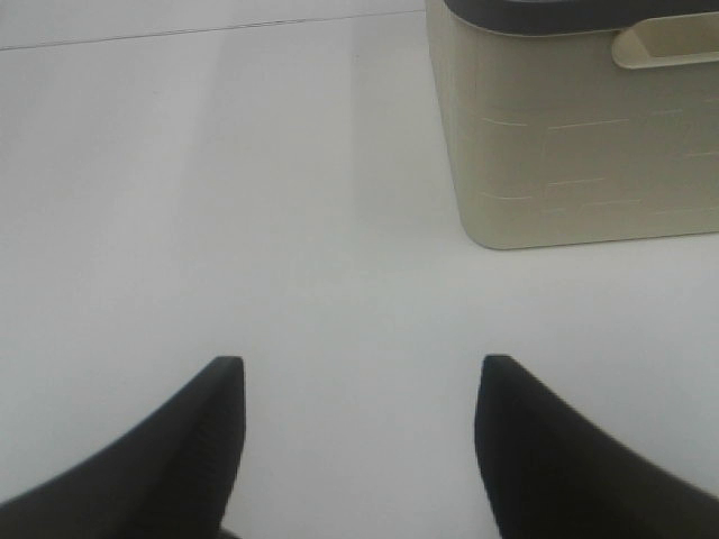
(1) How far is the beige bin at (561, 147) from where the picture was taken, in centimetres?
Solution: 31.9 centimetres
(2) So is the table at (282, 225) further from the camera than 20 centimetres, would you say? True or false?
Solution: true
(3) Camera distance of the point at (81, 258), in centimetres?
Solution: 42.3 centimetres
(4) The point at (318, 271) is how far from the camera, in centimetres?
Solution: 39.8 centimetres
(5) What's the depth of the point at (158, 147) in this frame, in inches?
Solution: 19.7 inches
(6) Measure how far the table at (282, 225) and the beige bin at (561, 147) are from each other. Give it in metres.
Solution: 0.208 metres
